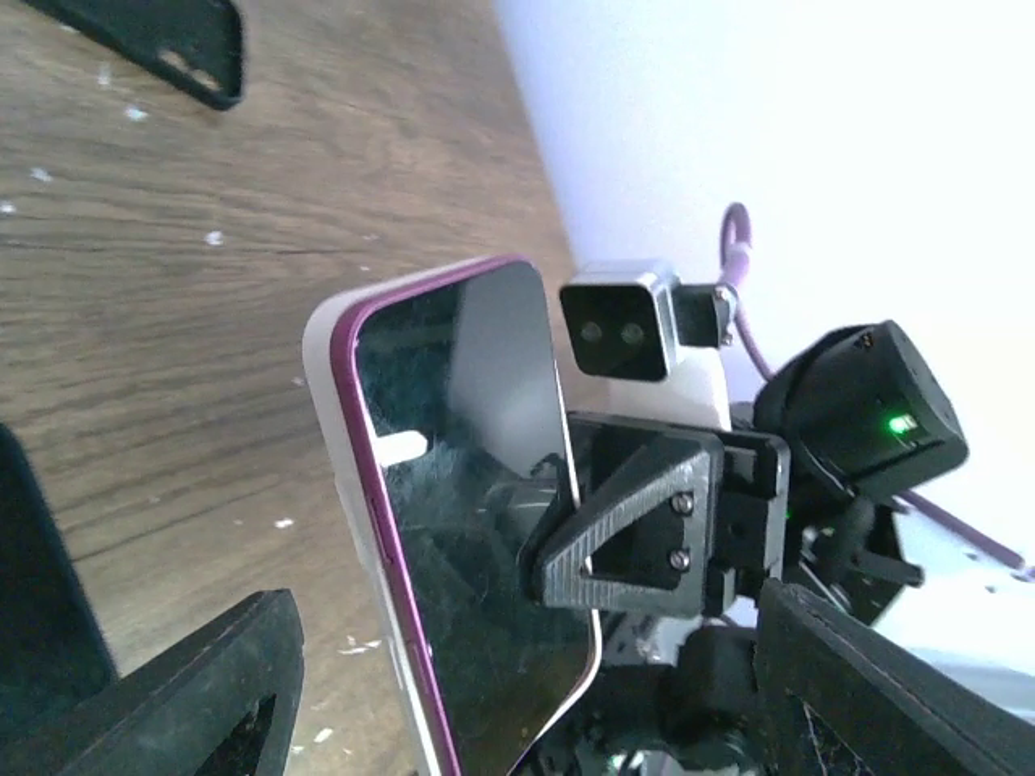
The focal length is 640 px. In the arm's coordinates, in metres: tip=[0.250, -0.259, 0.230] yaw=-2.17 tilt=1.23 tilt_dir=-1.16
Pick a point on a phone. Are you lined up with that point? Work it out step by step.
Phone: pixel (429, 364)
Going straight down, the gripper lands: left of the image
Error right in the image: about 0.012 m
Error up in the image: about 0.064 m
Image right, in the arm's axes = (cos(yaw), sin(yaw)) = (cos(-2.17), sin(-2.17)) = (-0.564, -0.826)
Image up, in the arm's axes = (-sin(yaw), cos(yaw)) = (0.826, -0.564)
Move = error right * image right + error up * image up = 0.012 * (-0.564, -0.826) + 0.064 * (0.826, -0.564) = (0.046, -0.046) m
Goal = tip + move = (0.250, -0.259) + (0.046, -0.046) = (0.296, -0.305) m
Distance to move = sqrt(0.046^2 + (-0.046)^2) = 0.065 m
Lined up (within 0.02 m)? 0.065 >= 0.02, so no
